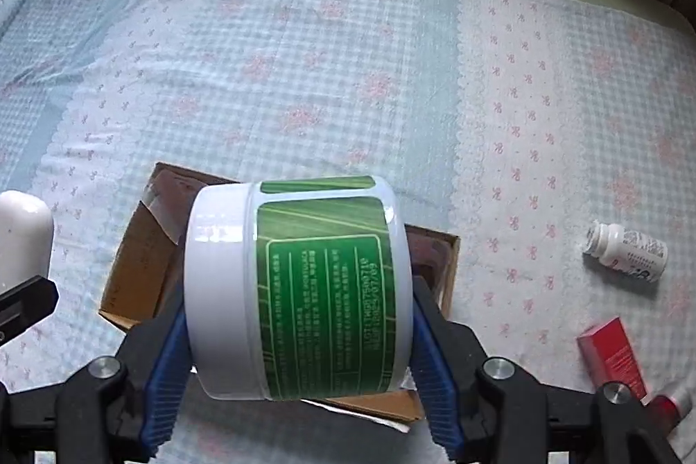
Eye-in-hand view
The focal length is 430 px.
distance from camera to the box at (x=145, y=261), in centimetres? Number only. 43.6
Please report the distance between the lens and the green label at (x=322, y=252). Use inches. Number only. 3.9
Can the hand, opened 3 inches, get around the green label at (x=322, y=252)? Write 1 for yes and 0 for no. 1
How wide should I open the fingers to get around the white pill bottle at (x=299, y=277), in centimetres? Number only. 5.4
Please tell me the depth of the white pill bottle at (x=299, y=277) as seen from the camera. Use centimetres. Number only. 9.7
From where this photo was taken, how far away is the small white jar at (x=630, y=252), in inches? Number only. 14.0
